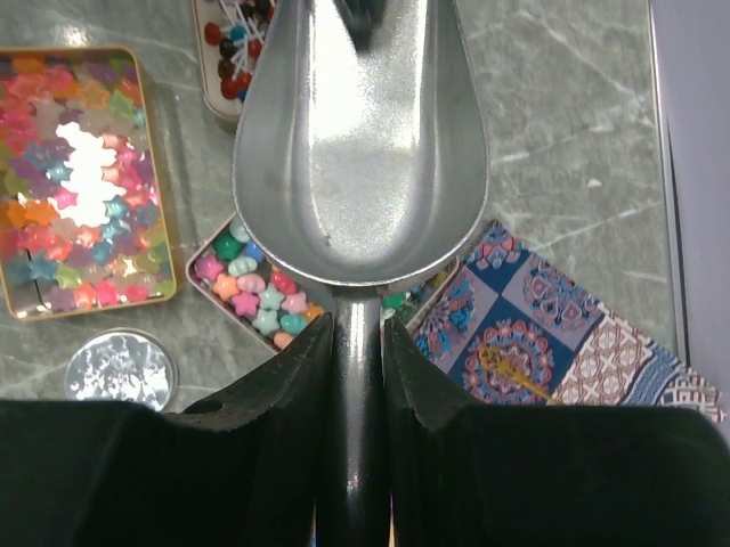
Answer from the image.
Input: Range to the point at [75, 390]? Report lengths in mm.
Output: About 371 mm.
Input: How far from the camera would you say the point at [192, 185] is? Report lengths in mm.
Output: Approximately 388 mm.
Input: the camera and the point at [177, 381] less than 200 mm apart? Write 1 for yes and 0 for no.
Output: 0
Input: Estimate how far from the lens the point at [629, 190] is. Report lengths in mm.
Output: Maybe 501 mm.
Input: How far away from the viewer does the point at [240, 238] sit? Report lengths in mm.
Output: The camera is 381 mm from the point at [240, 238].
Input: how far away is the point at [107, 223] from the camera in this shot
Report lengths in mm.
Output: 364 mm.
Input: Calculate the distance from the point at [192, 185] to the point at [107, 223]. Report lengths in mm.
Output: Around 74 mm, point to point.
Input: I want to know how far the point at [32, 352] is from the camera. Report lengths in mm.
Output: 367 mm, roughly.
